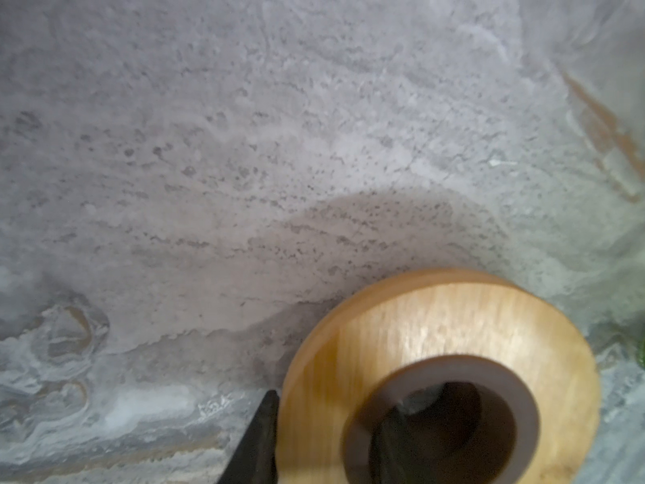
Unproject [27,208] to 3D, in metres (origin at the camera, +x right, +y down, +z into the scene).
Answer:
(-0.091, -0.010, 0.085)

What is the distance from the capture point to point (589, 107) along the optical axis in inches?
3.49

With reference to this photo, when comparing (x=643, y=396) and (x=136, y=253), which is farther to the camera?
(x=643, y=396)

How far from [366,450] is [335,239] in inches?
2.32

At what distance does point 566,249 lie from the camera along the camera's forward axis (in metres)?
0.099

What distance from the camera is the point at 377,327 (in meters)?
0.069

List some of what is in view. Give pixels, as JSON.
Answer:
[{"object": "wooden ring", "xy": [428, 319]}]

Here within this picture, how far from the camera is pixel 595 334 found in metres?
0.107

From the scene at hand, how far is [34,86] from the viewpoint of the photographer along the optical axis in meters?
0.078

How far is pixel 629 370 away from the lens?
0.369 feet

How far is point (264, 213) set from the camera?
0.293ft

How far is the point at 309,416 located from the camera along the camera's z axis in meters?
0.072

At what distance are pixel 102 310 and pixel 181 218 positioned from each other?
4.2cm

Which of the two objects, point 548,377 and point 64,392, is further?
point 64,392

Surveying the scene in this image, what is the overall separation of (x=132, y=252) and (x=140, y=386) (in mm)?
48

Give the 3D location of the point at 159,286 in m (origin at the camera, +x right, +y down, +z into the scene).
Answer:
(-0.055, 0.014, 0.092)

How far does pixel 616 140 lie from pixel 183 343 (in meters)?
0.164
